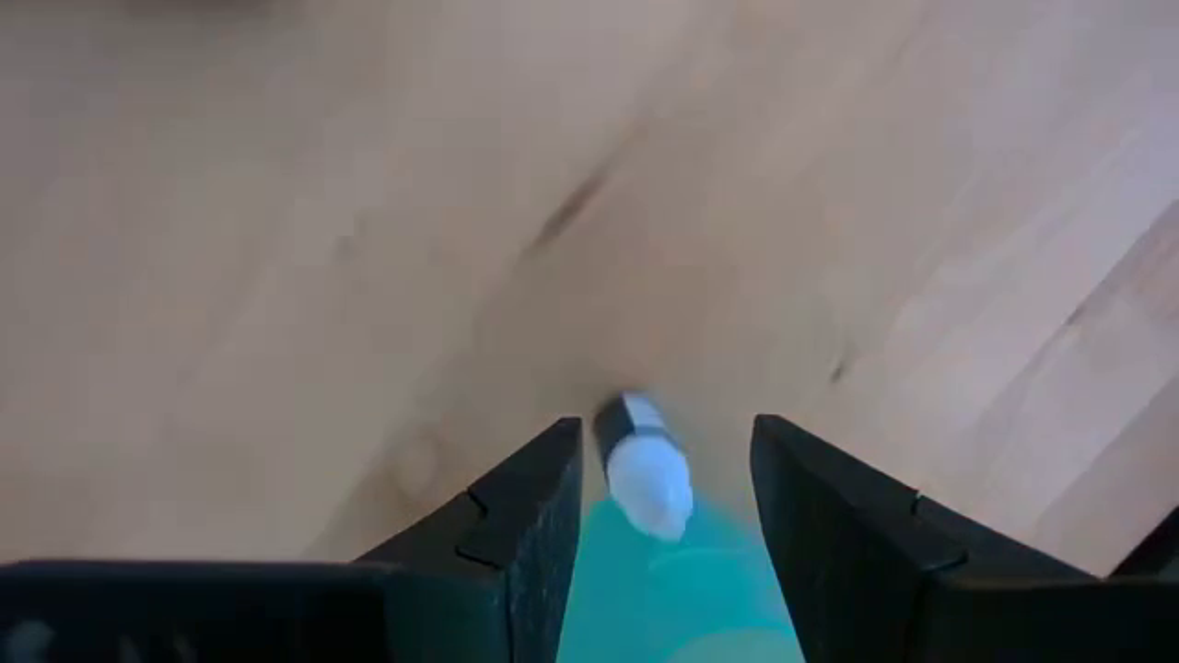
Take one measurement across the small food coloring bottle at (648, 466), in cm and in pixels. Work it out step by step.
True span ≈ 1.9 cm
Edge pixels: (606, 491), (679, 449)
Apparent span = √((679 − 606)² + (491 − 449)²) = 84 px
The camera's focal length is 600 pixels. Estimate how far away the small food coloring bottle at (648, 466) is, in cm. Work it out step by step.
Distance = focal length × true span ÷ apparent span = 600 × 1.9 ÷ 84 = 13.6 cm
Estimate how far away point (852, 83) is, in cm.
14.4
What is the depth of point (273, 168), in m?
0.127
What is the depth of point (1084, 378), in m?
0.181
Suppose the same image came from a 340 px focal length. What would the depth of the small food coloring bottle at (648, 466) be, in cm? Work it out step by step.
Distance = focal length × true span ÷ apparent span = 340 × 1.9 ÷ 84 = 7.7 cm
